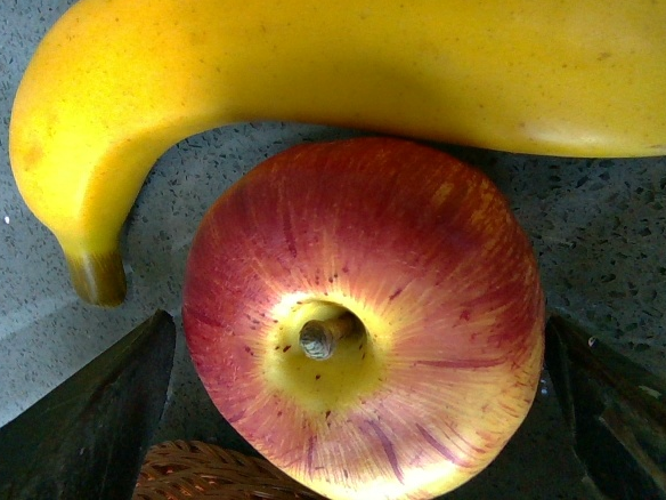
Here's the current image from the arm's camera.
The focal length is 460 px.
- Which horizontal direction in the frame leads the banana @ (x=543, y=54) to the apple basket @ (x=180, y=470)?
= left
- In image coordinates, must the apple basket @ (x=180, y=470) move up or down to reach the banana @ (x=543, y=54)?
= up
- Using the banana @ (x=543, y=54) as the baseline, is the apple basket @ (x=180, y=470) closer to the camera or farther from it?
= farther
